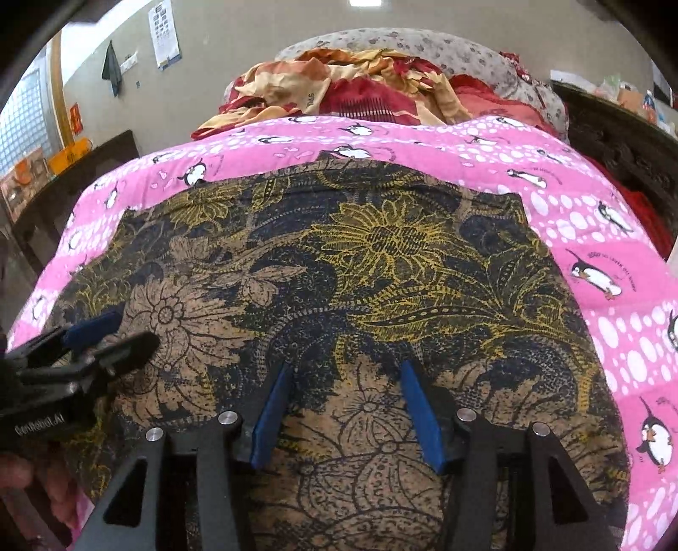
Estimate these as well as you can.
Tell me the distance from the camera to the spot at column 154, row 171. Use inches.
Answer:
10.4
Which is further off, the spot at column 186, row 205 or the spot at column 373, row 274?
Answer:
spot at column 186, row 205
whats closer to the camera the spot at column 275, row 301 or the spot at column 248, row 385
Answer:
spot at column 248, row 385
